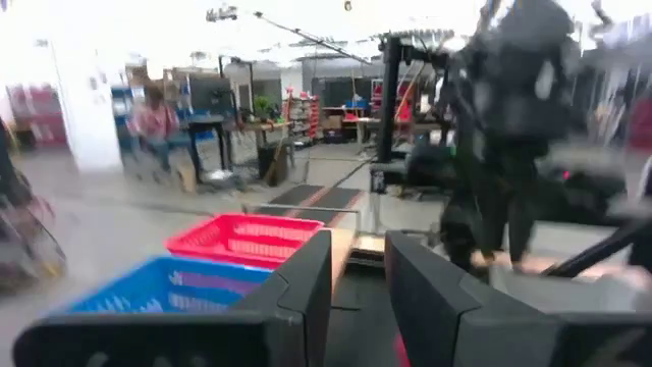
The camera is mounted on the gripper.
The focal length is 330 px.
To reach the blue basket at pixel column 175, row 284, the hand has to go left.
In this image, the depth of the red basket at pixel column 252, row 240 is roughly 43 cm.
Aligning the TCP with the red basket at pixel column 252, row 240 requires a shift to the left.
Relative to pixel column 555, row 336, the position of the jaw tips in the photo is higher.
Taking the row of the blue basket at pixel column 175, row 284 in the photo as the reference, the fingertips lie above it.
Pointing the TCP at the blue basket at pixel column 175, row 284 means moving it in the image down.
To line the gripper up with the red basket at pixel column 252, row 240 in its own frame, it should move 11 cm left and 15 cm down.
